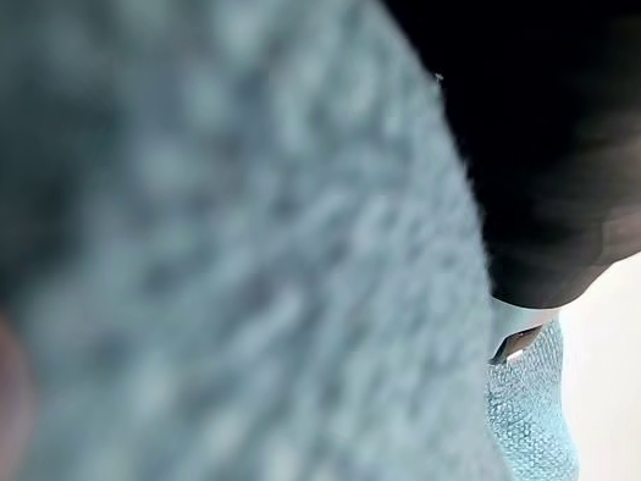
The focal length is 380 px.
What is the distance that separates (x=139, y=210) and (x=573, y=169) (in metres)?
0.08

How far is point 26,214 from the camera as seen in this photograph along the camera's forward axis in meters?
0.07

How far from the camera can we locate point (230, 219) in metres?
0.08

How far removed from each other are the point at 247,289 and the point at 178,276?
0.01 metres

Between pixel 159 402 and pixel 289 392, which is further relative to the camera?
pixel 159 402

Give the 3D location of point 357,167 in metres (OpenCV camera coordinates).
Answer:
(0.007, -0.013, 0.069)

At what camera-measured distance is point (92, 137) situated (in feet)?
0.23

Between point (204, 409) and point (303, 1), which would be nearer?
point (204, 409)

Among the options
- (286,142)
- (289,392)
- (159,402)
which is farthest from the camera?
(286,142)

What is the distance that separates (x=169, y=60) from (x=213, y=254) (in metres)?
0.04

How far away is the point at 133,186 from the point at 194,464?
0.05m

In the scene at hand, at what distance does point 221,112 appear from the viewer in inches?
3.18

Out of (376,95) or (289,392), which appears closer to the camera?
(289,392)

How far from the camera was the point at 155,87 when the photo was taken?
76mm

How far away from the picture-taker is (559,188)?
6.9 centimetres

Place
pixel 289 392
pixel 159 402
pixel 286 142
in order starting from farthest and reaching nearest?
pixel 286 142, pixel 159 402, pixel 289 392

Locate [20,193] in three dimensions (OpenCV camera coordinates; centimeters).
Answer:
(-4.7, -0.7, 6.6)

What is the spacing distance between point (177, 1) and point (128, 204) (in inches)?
1.57

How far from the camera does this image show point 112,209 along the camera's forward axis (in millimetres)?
70

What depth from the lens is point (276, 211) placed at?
8.2cm

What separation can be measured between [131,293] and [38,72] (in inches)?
1.51

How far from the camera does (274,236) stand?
0.265ft

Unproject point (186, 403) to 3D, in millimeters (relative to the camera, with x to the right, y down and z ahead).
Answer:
(-23, 28, 66)
